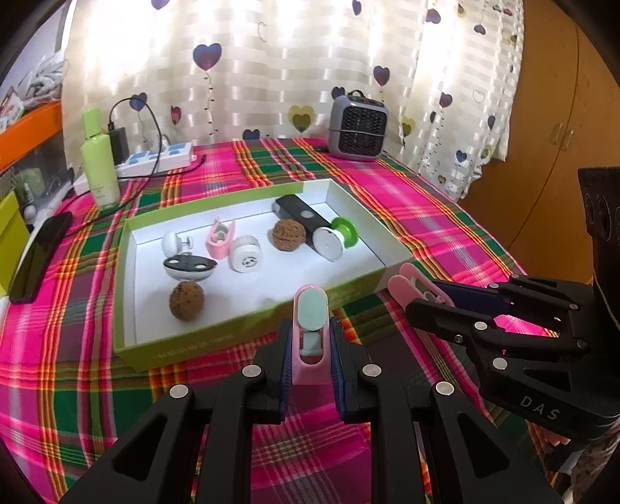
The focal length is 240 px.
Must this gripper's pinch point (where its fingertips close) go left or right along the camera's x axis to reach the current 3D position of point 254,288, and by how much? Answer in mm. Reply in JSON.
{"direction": "left", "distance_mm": 47}

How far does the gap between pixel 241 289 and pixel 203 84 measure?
46.8 centimetres

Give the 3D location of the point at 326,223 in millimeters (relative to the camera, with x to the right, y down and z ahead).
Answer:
(17, -41, 237)

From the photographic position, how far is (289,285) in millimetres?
203

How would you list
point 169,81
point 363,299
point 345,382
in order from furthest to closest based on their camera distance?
point 169,81, point 363,299, point 345,382

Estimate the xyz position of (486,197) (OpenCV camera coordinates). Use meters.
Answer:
(0.771, -0.290, 0.806)

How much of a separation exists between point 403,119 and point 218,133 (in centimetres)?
54.2

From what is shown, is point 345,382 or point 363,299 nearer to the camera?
point 345,382

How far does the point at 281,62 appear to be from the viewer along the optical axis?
1.329ft

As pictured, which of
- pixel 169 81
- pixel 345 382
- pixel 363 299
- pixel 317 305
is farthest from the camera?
pixel 169 81

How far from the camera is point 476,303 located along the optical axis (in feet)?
0.40

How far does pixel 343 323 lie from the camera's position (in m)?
0.18

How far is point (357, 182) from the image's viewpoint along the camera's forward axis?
0.37 m

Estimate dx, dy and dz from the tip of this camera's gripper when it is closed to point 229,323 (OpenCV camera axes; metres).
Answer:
(-0.048, 0.000, 0.003)

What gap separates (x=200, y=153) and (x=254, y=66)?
0.23 meters

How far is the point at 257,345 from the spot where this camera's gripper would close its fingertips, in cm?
5.3

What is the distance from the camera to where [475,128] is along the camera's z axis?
0.62 meters

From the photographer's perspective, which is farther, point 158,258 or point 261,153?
point 261,153

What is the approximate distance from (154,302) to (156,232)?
0.08 metres

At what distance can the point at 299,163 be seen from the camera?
39.9 centimetres

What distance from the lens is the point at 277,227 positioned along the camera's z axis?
0.727 feet

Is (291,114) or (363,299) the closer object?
(363,299)

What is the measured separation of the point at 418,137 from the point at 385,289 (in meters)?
0.67

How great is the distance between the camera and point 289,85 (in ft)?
1.49

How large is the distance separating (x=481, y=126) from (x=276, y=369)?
38.97 inches

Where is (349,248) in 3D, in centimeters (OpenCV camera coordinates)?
(4.1, -1.6, 24.7)

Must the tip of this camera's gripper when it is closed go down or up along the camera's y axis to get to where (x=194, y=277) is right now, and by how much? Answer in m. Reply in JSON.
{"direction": "up", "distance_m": 0.024}
